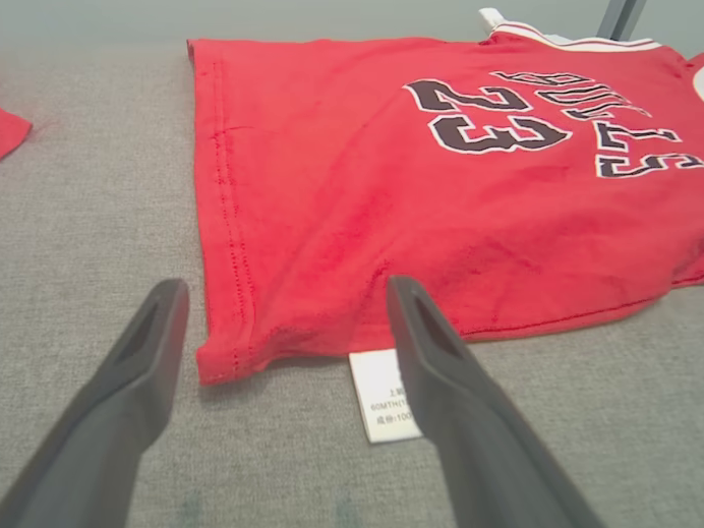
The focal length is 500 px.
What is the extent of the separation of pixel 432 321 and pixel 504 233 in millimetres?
139

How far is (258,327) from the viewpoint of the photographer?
170mm

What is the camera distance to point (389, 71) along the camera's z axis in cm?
35.7

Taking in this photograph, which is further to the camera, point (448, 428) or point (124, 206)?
point (124, 206)

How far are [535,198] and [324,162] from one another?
104 millimetres

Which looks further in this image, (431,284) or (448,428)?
(431,284)

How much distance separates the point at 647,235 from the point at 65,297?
0.246 meters

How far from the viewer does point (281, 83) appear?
12.61 inches

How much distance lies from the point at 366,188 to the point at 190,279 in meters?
0.092

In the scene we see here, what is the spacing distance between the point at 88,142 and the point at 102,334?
0.135m

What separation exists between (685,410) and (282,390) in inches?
5.75

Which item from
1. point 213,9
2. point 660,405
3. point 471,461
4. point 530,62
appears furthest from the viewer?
point 213,9

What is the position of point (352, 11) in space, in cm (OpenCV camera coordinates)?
(0.1, -35.4, 69.0)

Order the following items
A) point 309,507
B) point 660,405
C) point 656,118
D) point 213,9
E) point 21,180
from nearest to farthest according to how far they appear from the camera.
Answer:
point 309,507
point 660,405
point 21,180
point 656,118
point 213,9

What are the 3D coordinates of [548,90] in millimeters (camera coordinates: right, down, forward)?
(137, -122, 361)

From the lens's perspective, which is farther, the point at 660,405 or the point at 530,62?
the point at 530,62

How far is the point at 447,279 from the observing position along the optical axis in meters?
0.206

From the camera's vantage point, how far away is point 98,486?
6.4 cm

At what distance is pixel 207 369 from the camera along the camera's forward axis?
0.159 meters

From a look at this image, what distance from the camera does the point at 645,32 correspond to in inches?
32.37

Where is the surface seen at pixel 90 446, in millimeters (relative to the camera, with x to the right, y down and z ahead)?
(-35, 25, 67)

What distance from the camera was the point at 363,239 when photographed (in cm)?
21.8

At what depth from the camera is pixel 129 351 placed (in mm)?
82
